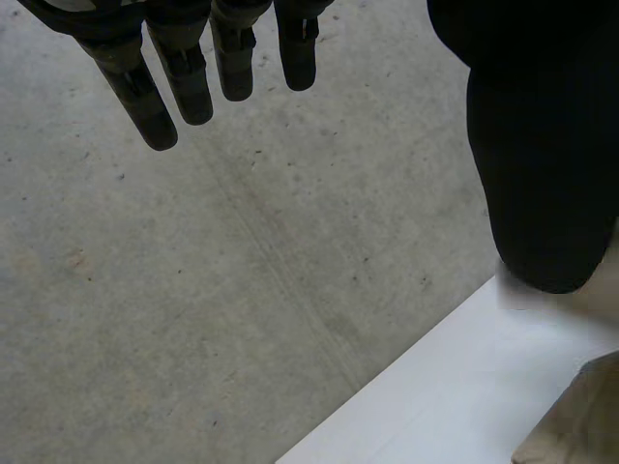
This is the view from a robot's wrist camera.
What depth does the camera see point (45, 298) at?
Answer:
52.3 centimetres
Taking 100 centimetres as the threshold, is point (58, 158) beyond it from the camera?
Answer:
no
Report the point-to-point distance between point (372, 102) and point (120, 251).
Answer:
52.1 centimetres
